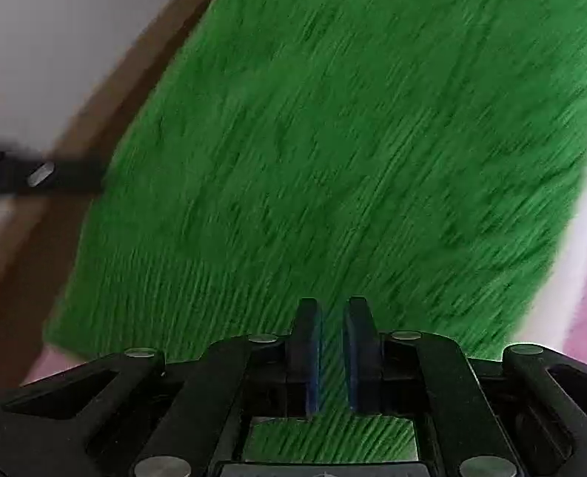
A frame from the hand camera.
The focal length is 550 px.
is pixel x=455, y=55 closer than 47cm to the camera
Yes
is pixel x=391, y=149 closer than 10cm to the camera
No
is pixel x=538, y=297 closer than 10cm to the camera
No
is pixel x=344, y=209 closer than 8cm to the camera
No
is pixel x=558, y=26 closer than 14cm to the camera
No
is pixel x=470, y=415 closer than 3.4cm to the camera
No
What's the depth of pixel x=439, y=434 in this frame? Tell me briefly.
The estimated depth of pixel x=439, y=434 from the camera is 6.7cm.
